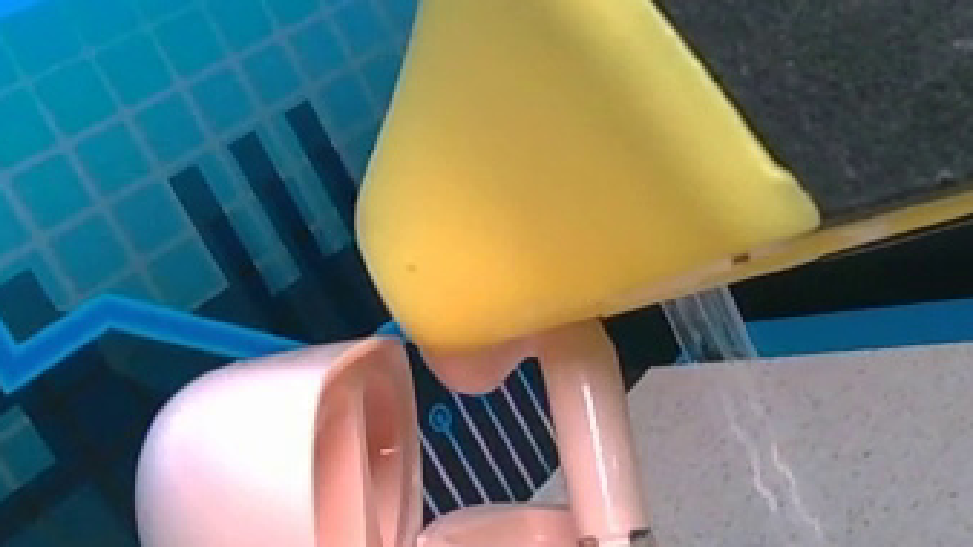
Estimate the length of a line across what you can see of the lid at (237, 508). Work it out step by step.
Physical span ≈ 2.3 cm
Edges: (136, 508), (418, 508)
Span in pixels = 418 - 136 = 282 px
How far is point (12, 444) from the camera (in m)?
0.531
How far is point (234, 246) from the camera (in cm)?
62.2
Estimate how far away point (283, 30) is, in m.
0.659
